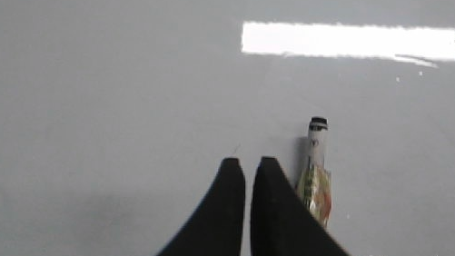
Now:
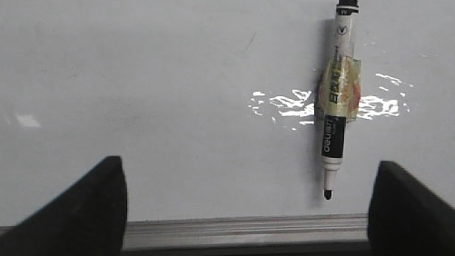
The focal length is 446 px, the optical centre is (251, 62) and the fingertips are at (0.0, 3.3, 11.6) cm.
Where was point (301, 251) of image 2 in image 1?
out of view
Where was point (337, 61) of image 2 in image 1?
[310, 169]
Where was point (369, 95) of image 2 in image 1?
[338, 206]
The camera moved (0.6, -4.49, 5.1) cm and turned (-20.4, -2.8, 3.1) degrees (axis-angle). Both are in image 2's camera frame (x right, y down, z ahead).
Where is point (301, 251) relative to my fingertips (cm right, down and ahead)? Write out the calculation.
Match in image 1: out of view, so can't triangulate
Depth by eye ≈ 32.0 cm
Right of the camera ≈ 3.6 cm
Down from the camera ≈ 13.4 cm
From the fingertips = (right, down, depth) - fingertips = (3.6, 13.4, 32.0) - (0.0, 3.3, 11.6) = (3.6, 10.1, 20.4) cm
Would the fingertips close on that exact spot? no
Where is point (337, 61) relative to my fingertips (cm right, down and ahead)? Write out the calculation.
Match in image 1: (310, 169)
Lens distortion: small
Without the rotation = (310, 169) rotated by (20.4, 2.8, -3.1) degrees = (333, 4)
Parallax in y = 4 - 61 = -57 px
Pixels from centre = 4 - 62 = -58 px
Depth = (focal length × move down - pixels from centre × move ahead) / parallax = (446 × (-4.49) - (-58) × 5.1) / (-57) = (-2002.54 - (-295.8)) / (-57) = -1706.74 / (-57) = 29.9 cm
Right of the camera = (x - centre x) × depth / focal length = (337 - 251) × 29.9 / 446 = 5.8 cm
Down from the camera = (y - centre y) × depth / focal length = (61 - 62) × 29.9 / 446 = -0.1 cm
From the fingertips = (right, down, depth) - fingertips = (5.8, -0.1, 29.9) - (0.0, 3.3, 11.6) = (5.8, -3.4, 18.3) cm
Would the fingertips close on that exact spot? no
